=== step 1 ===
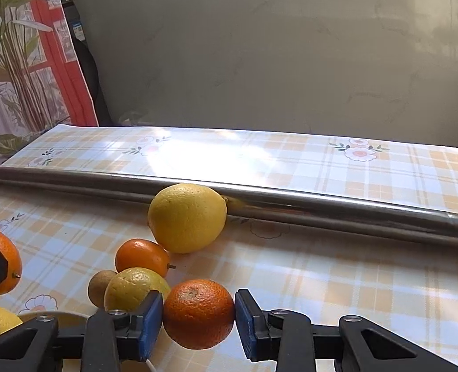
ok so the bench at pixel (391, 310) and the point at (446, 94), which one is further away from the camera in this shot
The point at (446, 94).
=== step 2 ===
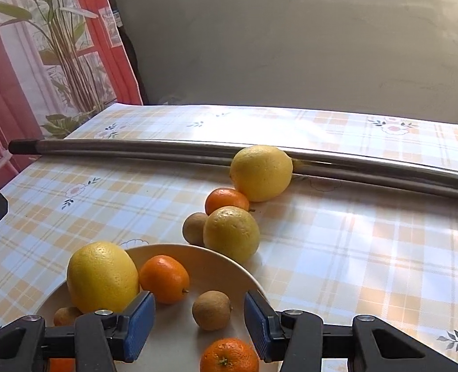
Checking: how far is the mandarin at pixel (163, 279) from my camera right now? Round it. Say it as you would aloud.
Twenty-three centimetres.
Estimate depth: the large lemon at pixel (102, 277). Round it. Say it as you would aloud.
Twenty-one centimetres.
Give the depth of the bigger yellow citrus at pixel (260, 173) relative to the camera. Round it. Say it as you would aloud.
Thirty centimetres.
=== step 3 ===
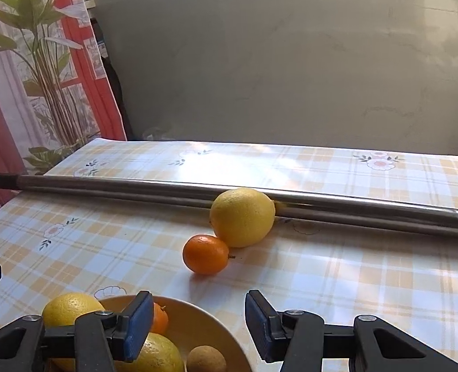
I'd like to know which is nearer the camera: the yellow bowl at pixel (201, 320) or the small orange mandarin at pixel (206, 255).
The yellow bowl.
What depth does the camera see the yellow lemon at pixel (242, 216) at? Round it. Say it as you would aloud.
Twenty-nine centimetres.
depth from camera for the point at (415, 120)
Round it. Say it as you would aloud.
One hundred twenty-five centimetres.
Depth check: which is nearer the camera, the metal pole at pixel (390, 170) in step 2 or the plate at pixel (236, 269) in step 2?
The plate.
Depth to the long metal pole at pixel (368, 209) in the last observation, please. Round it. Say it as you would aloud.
Thirty centimetres.
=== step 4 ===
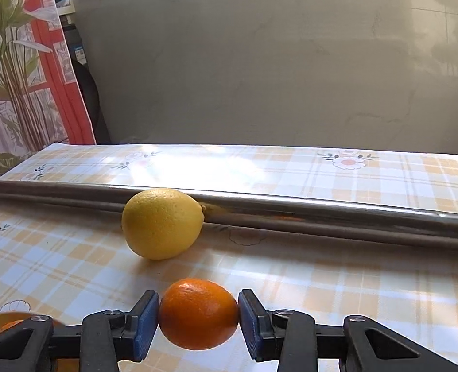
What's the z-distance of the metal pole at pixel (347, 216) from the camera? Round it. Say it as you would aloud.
Twenty-three centimetres.
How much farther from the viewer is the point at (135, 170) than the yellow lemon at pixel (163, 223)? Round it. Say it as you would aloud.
Twenty centimetres.
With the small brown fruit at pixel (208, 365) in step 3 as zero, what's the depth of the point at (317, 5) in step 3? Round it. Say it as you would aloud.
One hundred centimetres.
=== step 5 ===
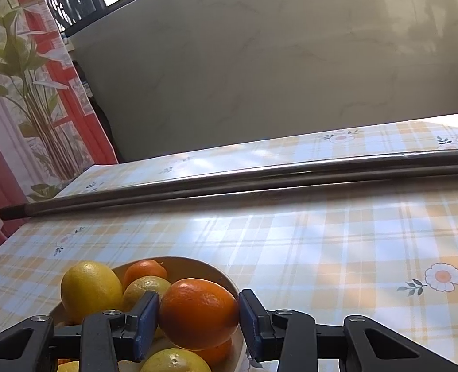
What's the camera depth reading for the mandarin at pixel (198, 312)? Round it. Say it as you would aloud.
Twelve centimetres.
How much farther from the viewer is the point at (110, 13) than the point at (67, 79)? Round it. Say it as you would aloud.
Forty-eight centimetres.
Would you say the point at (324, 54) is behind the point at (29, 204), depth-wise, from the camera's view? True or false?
True.
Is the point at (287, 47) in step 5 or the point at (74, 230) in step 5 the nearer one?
The point at (74, 230) in step 5.
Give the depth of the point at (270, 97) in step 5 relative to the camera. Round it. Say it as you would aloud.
One hundred fifty-one centimetres.
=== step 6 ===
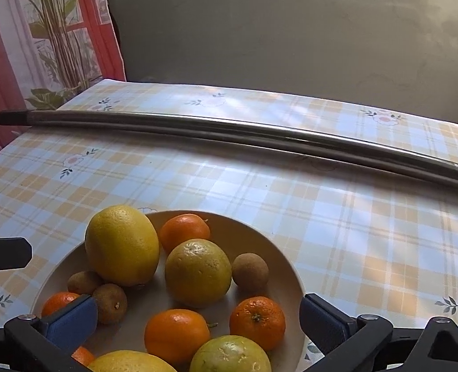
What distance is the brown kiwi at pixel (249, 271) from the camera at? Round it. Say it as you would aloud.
Twenty-three centimetres.
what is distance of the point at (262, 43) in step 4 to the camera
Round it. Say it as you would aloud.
One hundred twenty-nine centimetres.
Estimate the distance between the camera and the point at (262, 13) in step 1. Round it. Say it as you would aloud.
One hundred twenty-three centimetres.
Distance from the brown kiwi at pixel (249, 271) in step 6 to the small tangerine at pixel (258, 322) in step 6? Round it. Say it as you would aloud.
Four centimetres.
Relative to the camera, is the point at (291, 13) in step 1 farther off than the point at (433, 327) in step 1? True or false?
True.
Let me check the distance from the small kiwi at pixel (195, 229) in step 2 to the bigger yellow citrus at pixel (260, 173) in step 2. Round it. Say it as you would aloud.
Eight centimetres.
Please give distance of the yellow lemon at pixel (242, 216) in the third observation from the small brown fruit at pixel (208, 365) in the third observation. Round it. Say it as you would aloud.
Fourteen centimetres.
